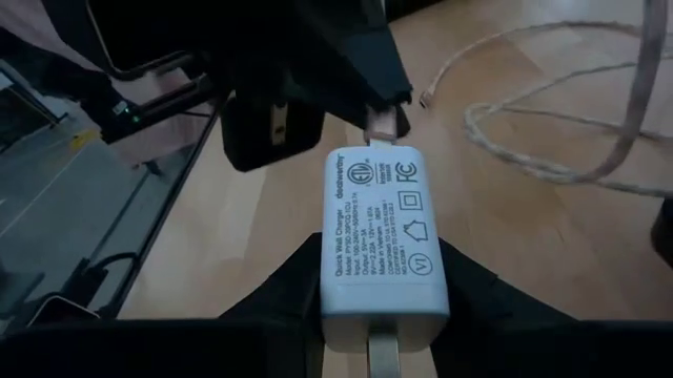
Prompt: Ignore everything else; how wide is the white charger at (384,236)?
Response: 1.0 inches

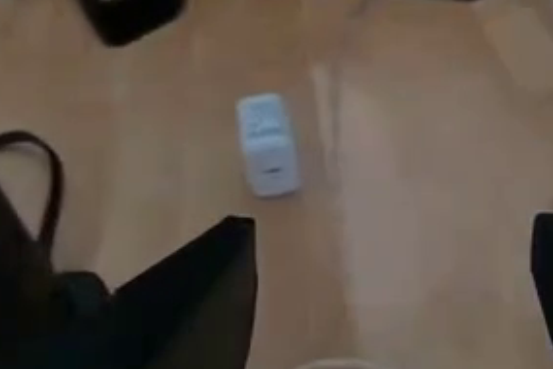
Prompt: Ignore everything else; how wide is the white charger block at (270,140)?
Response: 1.2 inches

